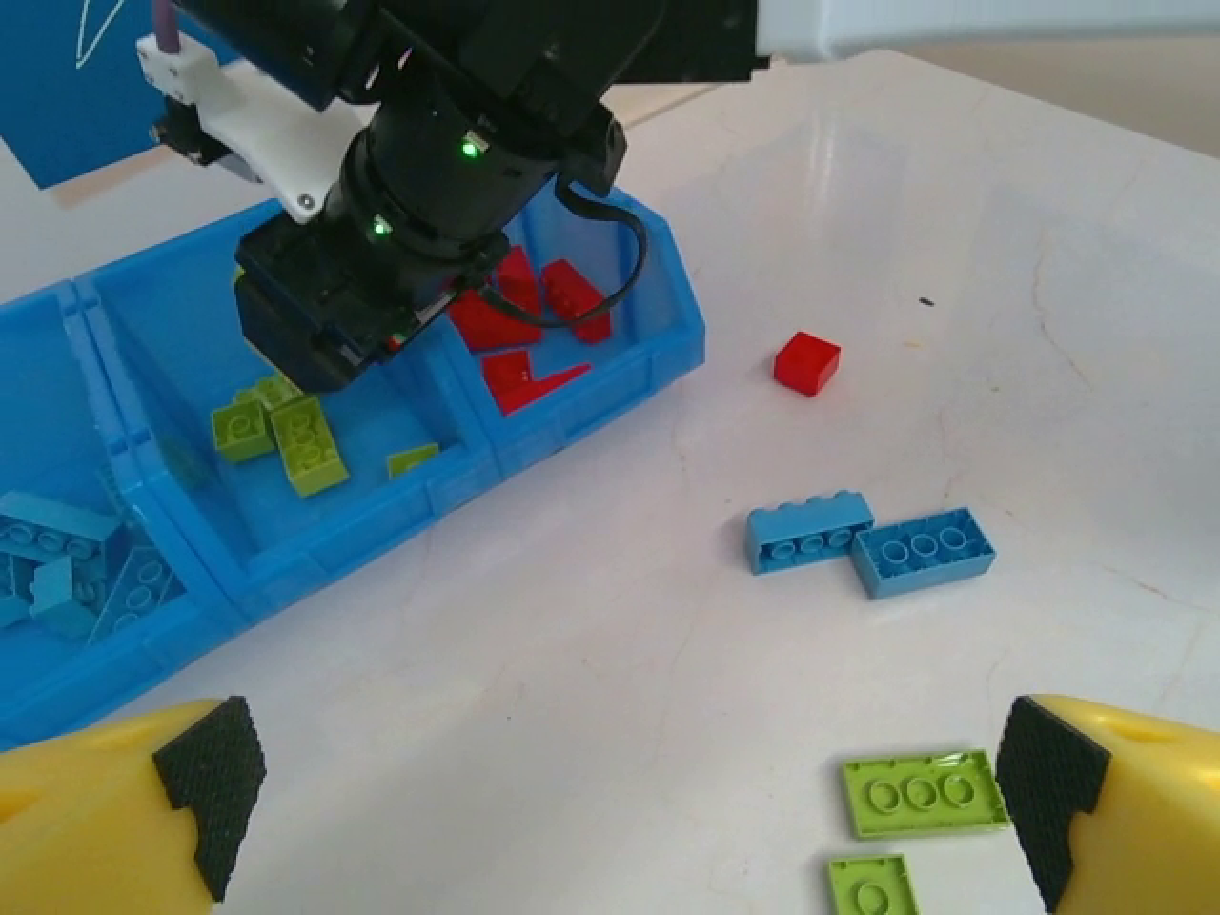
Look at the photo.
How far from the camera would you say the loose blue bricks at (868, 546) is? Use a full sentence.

The distance between the lens and the loose blue bricks at (868, 546) is 398 mm.

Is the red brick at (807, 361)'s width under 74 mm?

yep

